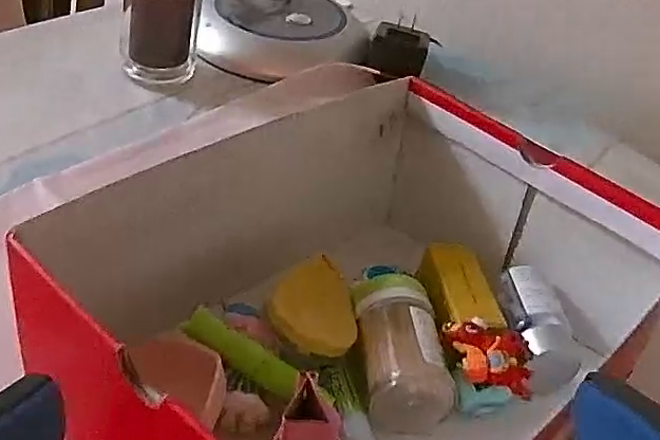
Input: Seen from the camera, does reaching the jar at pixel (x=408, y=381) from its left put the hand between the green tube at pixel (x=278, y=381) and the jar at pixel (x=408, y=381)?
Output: Yes
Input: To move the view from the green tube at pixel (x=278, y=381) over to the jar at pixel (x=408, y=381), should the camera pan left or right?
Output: Right
